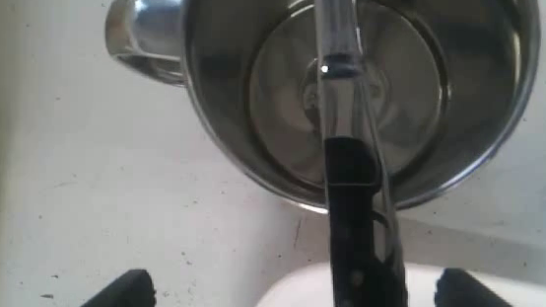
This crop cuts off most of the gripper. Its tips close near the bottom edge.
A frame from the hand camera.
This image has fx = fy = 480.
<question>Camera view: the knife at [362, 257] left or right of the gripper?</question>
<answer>Right</answer>
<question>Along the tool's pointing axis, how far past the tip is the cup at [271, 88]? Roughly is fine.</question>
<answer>0.09 meters</answer>
